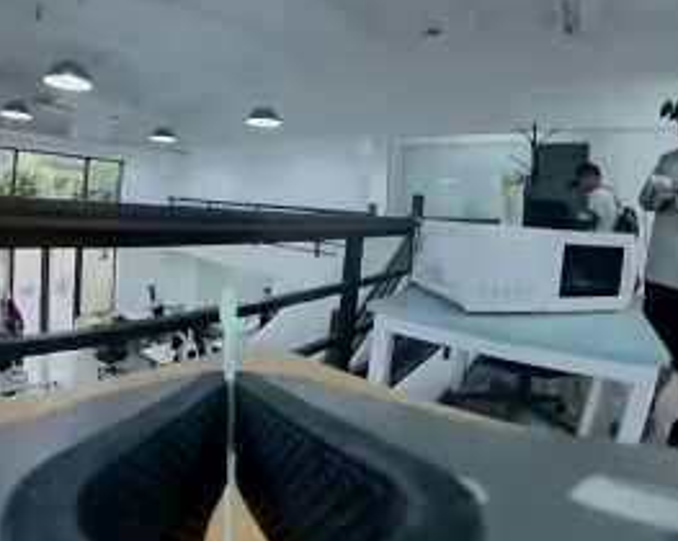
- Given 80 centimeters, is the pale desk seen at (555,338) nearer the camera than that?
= Nope
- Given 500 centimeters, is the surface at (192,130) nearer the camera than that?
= Nope
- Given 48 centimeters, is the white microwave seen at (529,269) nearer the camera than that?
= Nope
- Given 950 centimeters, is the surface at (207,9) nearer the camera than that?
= Yep
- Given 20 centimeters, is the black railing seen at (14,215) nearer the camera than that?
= Nope
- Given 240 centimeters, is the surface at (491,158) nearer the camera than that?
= Nope
